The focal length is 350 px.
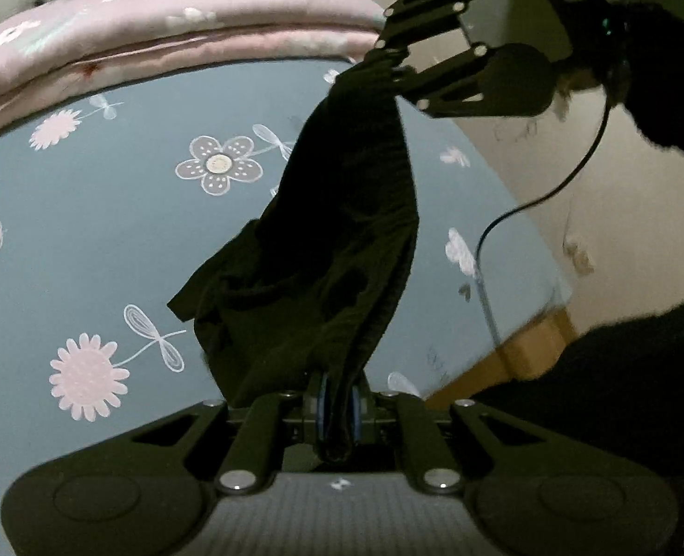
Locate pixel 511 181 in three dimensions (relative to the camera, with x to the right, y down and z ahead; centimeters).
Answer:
(78.0, -45.7, 143.2)

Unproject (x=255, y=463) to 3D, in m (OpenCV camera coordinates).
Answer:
(-0.019, 0.041, 0.068)

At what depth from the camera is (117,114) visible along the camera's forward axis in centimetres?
65.3

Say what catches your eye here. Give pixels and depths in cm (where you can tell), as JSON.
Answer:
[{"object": "folded pink quilt", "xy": [167, 37], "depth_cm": 66.3}, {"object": "blue flowered bed sheet", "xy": [110, 241], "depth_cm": 54.3}, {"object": "cable", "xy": [552, 193]}, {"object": "black garment", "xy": [338, 241]}]

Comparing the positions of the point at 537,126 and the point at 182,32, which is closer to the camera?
the point at 182,32

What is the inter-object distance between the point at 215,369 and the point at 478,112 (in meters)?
0.49

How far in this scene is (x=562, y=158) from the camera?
1.18 metres

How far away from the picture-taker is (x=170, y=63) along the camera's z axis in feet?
2.37

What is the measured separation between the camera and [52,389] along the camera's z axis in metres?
0.41

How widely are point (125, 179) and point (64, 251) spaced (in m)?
0.20

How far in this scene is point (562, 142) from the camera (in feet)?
3.76

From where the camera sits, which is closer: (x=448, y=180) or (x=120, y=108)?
(x=120, y=108)

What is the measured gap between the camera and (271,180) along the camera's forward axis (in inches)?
27.91

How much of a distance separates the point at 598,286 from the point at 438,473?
160.0cm

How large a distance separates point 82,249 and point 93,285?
0.271ft

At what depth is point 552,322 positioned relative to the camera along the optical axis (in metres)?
1.49

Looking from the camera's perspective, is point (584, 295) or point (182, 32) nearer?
point (182, 32)

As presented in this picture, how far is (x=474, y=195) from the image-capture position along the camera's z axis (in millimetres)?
910
